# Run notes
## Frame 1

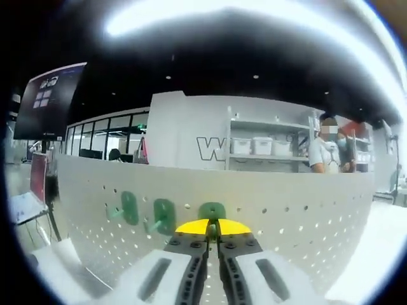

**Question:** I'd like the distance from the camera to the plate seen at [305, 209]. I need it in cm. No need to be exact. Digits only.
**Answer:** 11

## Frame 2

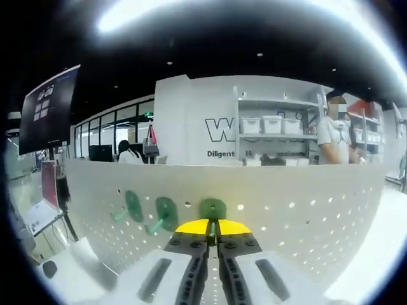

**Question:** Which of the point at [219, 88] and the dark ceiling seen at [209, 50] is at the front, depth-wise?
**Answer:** dark ceiling seen at [209, 50]

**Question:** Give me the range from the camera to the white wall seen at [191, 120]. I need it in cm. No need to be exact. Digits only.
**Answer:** 266

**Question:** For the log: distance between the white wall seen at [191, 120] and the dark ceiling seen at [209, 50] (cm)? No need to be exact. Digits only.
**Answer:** 144

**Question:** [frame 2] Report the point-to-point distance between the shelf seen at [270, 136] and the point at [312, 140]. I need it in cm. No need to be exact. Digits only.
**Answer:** 110

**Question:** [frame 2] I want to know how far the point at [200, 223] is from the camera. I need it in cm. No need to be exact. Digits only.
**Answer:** 9

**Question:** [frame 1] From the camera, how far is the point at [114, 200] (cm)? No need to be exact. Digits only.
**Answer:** 14

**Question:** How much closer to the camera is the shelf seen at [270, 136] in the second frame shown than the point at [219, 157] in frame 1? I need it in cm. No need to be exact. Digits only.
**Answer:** 81

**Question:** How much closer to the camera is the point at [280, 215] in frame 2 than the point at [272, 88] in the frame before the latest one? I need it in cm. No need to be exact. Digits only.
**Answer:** 217

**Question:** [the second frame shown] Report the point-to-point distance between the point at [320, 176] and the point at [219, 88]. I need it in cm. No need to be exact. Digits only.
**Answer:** 280

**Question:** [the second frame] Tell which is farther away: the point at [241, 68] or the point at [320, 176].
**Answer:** point at [241, 68]

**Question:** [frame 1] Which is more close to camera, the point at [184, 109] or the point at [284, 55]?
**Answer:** point at [284, 55]

